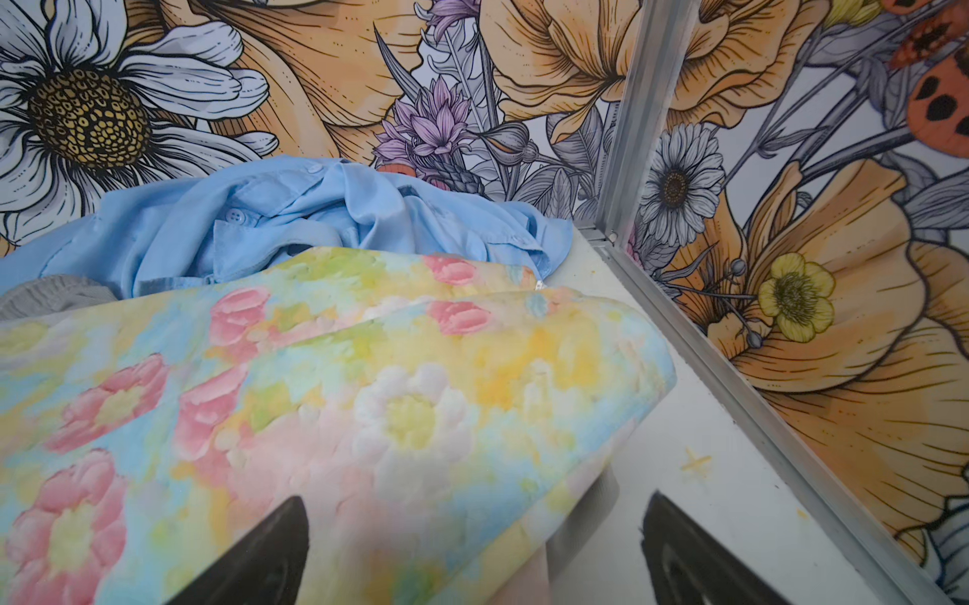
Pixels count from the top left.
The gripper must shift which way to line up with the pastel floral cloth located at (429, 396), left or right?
Left
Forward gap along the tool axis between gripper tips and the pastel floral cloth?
53 mm
